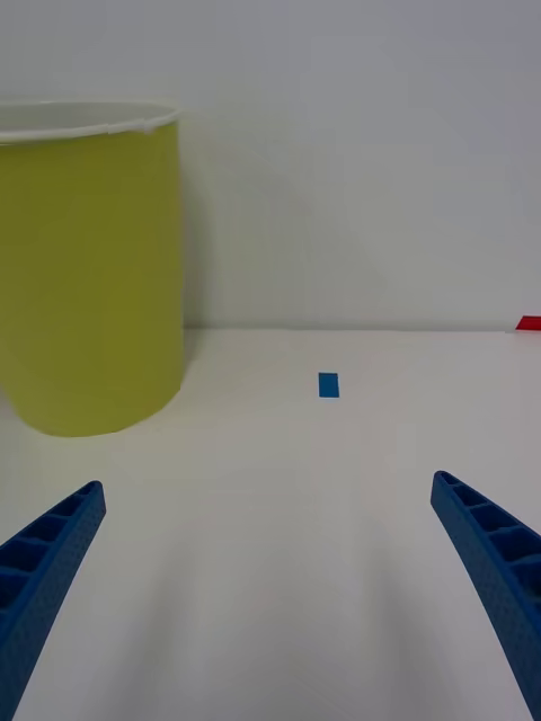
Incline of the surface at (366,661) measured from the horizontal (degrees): 0°
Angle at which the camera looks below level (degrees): 34°
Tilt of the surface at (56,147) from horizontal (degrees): 79°
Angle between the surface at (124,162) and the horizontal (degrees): 81°
